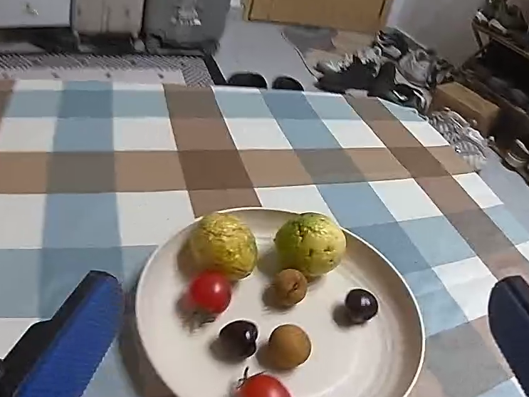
width (the green-yellow fruit @ (x=222, y=243)) = 5cm
the small brown fruit @ (x=289, y=285) observed depth = 30cm
the green-yellow fruit @ (x=222, y=243) depth estimate = 29cm
